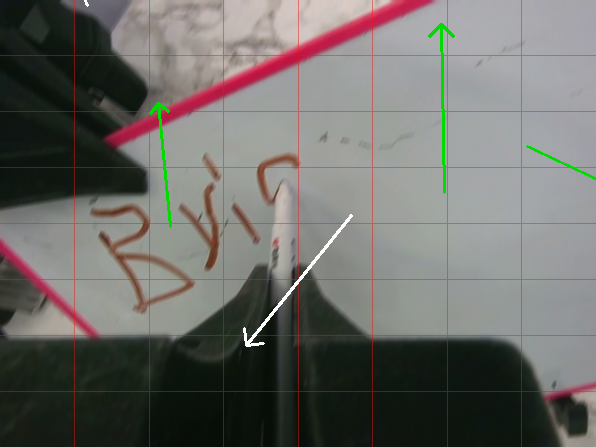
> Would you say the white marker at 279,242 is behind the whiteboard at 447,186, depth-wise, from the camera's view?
No.
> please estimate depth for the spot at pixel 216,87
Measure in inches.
The picture puts the spot at pixel 216,87 at a depth of 6.2 in.
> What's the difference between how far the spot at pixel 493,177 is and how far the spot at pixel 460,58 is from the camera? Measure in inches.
The spot at pixel 493,177 sits deeper in the scene than the spot at pixel 460,58, by 1.1 in.
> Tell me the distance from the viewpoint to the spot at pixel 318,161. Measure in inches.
Looking through the camera, the spot at pixel 318,161 is about 6.8 in away.
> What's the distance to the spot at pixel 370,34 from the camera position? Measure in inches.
The range from the camera to the spot at pixel 370,34 is 5.7 in.
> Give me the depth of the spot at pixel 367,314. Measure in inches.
From the viewpoint of this photo, the spot at pixel 367,314 is 8.7 in away.
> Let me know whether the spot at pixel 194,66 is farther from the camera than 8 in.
Yes.
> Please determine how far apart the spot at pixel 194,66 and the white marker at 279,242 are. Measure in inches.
As the crow flies, the spot at pixel 194,66 to the white marker at 279,242 is 17.3 in.
